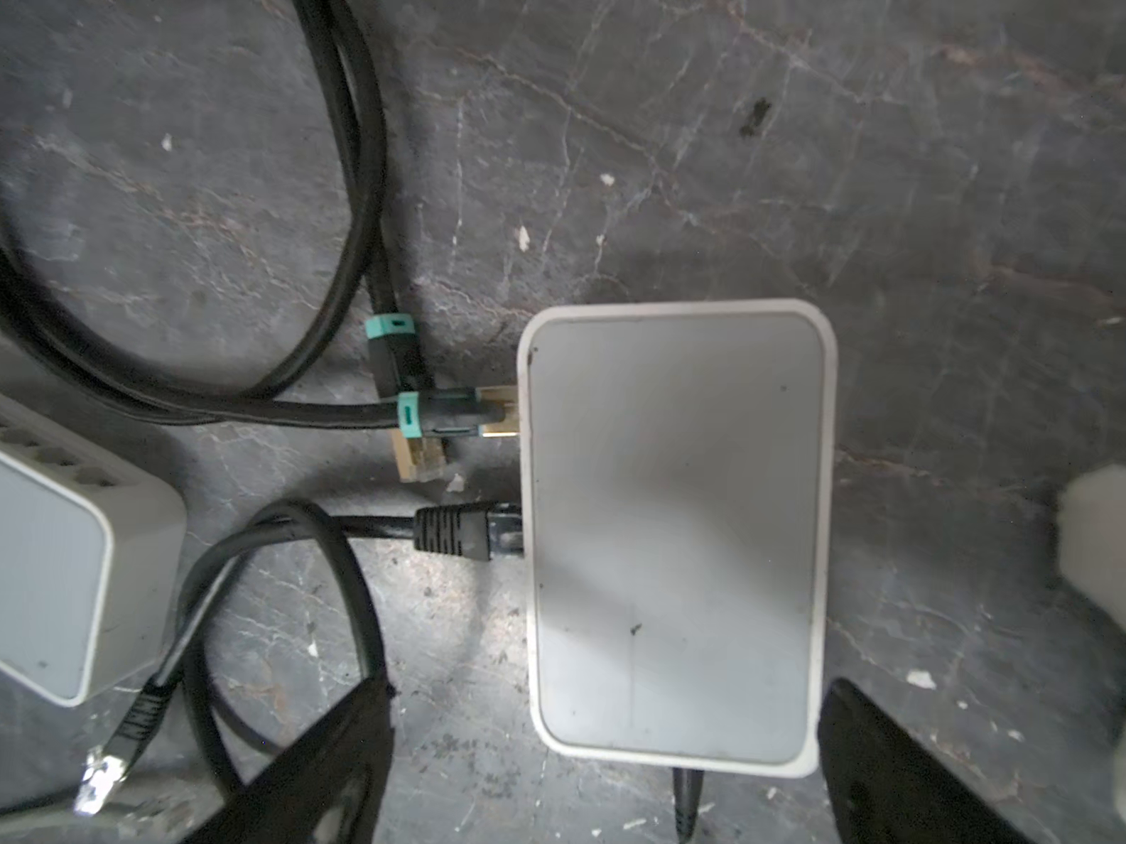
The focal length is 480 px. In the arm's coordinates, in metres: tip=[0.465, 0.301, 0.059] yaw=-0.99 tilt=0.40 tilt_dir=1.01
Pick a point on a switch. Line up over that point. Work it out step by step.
Switch: at (677, 531)
Going straight down, the gripper lands at: (620, 638)
Gap right in the picture ≈ 0.013 m
Gap up in the picture ≈ 0.026 m
Picture right, in the arm's axes = (cos(yaw), sin(yaw)) = (cos(-0.99), sin(-0.99)) = (0.549, -0.836)
Picture up, in the arm's axes = (-sin(yaw), cos(yaw)) = (0.836, 0.549)
Move = gap right * picture right + gap up * picture up = 0.013 * (0.549, -0.836) + 0.026 * (0.836, 0.549) = (0.029, 0.003) m
Goal = tip + move = (0.465, 0.301) + (0.029, 0.003) = (0.494, 0.304) m
Length of the move = sqrt(0.029^2 + 0.003^2) = 0.029 m
Lined up before the move (within 0.02 m)? 0.029 >= 0.02, so no
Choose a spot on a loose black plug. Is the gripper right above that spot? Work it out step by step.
Loose black plug: at (123, 737)
Going straight down, the gripper lands at: (620, 638)
Gap right in the picture ≈ -0.182 m
Gap up in the picture ≈ -0.061 m
Picture right, in the arm's axes = (cos(yaw), sin(yaw)) = (cos(-0.99), sin(-0.99)) = (0.549, -0.836)
Picture up, in the arm's axes = (-sin(yaw), cos(yaw)) = (0.836, 0.549)
Move = gap right * picture right + gap up * picture up = -0.182 * (0.549, -0.836) + (-0.061) * (0.836, 0.549) = (-0.151, 0.119) m
Goal = tip + move = (0.465, 0.301) + (-0.151, 0.119) = (0.314, 0.420) m
Length of the move = sqrt((-0.151)^2 + 0.119^2) = 0.192 m
Lined up (within 0.02 m)? 0.192 >= 0.02, so no
